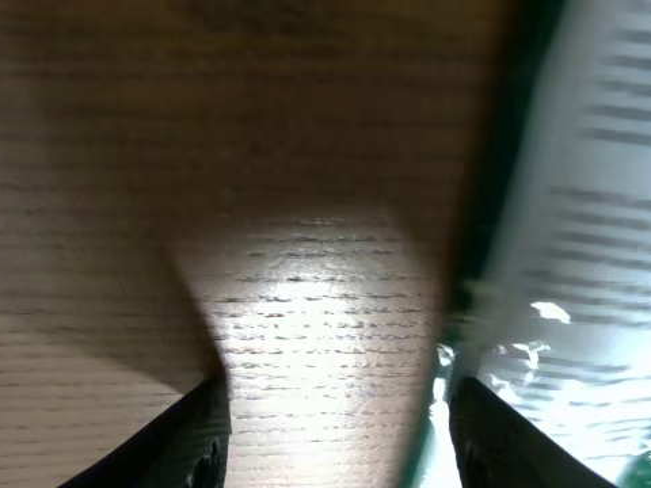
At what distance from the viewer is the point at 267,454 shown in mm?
107

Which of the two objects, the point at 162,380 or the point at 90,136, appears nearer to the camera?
the point at 90,136

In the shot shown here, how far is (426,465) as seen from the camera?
11.7 cm

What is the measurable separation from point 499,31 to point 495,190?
0.086ft

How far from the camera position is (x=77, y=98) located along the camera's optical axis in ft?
0.208

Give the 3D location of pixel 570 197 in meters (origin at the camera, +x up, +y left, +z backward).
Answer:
(0.009, -0.045, -0.080)

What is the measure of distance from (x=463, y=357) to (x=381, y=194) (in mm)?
43

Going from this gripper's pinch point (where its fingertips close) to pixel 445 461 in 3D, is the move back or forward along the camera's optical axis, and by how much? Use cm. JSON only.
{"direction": "forward", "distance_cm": 2.1}

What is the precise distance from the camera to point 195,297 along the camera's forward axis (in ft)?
0.271

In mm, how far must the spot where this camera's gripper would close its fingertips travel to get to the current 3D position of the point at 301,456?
24

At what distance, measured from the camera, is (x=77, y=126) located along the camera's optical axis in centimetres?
6.5

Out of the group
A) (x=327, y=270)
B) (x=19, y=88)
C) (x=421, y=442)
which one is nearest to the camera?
(x=19, y=88)

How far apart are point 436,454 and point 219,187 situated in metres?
0.090

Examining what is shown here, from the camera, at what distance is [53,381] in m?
0.089

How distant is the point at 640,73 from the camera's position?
71 mm

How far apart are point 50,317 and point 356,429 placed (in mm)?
70

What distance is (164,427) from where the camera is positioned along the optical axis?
70mm

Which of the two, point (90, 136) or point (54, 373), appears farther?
point (54, 373)

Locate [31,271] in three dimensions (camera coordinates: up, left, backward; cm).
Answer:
(-0.5, 5.0, -7.6)

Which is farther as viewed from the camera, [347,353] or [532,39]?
[347,353]

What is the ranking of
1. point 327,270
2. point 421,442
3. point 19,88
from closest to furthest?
point 19,88
point 327,270
point 421,442

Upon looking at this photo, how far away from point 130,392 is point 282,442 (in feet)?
0.121

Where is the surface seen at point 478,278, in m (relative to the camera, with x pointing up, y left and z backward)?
(-0.007, -0.030, -0.086)

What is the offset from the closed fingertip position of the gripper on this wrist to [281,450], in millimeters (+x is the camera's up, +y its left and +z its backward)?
(-17, 12, -12)

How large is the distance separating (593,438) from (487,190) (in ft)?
0.251

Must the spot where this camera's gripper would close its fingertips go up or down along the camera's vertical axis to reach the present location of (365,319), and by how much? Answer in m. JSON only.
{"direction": "up", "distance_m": 0.018}

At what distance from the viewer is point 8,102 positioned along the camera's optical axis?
6.3 cm
